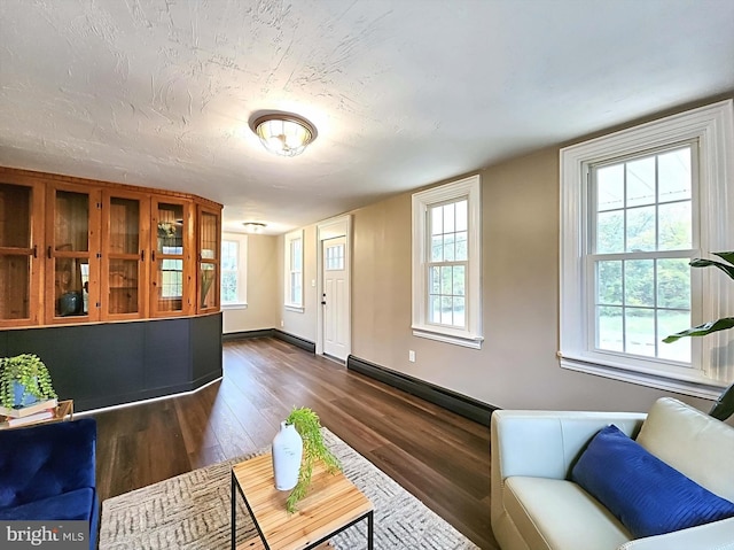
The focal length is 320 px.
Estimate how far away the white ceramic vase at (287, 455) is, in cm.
131.2
